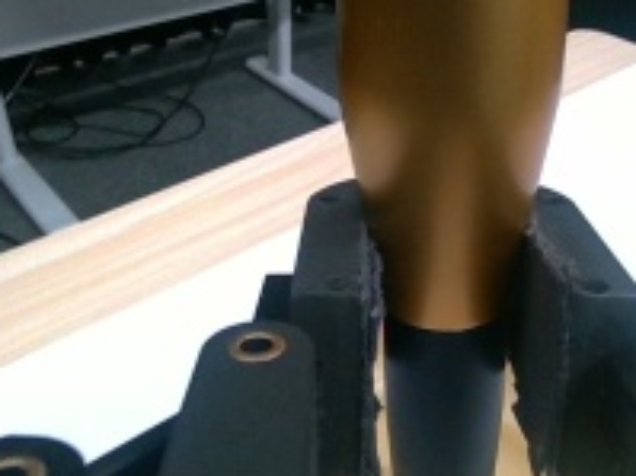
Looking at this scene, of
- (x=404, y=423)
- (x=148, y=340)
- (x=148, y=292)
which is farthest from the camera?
(x=148, y=292)

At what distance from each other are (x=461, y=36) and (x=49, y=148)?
5.880 ft

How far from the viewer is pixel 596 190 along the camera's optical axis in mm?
386

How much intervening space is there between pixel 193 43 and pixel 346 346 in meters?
2.244

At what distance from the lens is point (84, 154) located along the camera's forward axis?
5.585ft

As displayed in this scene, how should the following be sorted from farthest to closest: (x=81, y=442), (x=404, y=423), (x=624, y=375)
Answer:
(x=81, y=442)
(x=404, y=423)
(x=624, y=375)

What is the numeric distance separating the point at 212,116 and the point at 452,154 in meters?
1.827

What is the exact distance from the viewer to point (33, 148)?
172.3 centimetres

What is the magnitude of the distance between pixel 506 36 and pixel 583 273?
1.11 inches

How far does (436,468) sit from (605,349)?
0.040 m

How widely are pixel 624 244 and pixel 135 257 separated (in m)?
0.254

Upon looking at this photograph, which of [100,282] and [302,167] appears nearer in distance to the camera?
[100,282]

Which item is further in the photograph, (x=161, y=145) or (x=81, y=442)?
(x=161, y=145)

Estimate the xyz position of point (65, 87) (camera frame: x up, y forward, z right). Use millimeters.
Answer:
(419, 1958, -696)

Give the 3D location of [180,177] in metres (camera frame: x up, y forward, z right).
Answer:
(0.143, 1.637, -0.316)

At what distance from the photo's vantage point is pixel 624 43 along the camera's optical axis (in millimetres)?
595

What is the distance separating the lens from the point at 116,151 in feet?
5.618

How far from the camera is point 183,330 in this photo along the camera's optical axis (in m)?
0.302

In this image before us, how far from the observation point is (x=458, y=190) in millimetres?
81

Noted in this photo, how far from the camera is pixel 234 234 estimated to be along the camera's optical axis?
0.387 metres

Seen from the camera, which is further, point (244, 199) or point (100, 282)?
point (244, 199)

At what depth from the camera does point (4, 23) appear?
1.515m

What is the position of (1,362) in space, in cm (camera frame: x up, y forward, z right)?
(-5.3, 31.1, -13.4)
